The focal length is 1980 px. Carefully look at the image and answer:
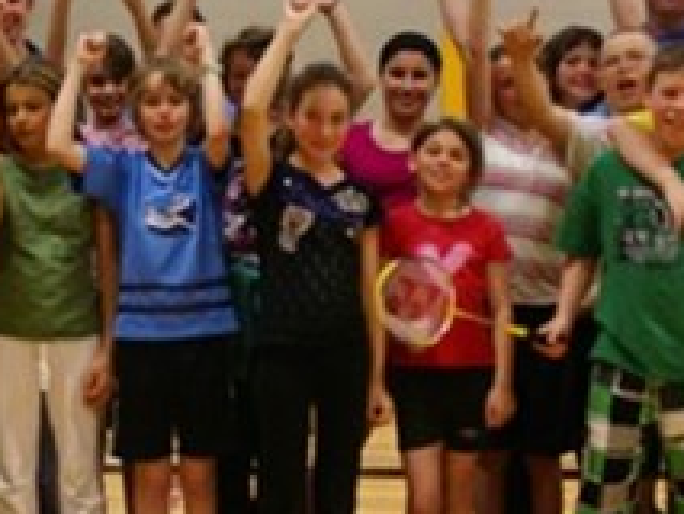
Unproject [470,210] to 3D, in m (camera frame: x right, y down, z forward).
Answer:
(0.40, -0.14, 6.19)

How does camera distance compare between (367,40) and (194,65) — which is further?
(367,40)

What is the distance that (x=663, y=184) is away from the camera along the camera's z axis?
5.84 metres

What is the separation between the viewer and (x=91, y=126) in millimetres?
6437

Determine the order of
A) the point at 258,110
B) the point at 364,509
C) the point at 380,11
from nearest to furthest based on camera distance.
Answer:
the point at 258,110 → the point at 364,509 → the point at 380,11

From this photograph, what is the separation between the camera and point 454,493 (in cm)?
617

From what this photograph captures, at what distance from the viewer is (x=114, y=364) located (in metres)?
5.98

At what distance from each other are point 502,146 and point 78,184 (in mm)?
1433

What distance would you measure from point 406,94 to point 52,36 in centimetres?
139

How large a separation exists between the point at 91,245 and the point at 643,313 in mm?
1677

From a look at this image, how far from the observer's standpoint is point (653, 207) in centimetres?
588

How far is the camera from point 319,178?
598 centimetres

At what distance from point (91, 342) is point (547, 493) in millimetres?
1651

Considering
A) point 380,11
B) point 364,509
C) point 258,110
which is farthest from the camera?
point 380,11

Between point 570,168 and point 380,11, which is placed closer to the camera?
point 570,168

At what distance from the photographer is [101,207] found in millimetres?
6035

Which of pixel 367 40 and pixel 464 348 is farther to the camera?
pixel 367 40

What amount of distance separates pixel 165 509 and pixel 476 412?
1.00 m

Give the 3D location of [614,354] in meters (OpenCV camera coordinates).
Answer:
(0.80, 0.29, 5.91)

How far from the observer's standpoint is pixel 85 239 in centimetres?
607

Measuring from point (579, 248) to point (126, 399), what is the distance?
1446 millimetres

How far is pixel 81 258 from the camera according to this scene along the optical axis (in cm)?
605

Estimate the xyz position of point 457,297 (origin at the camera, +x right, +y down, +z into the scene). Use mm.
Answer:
(350, 122, 6085)
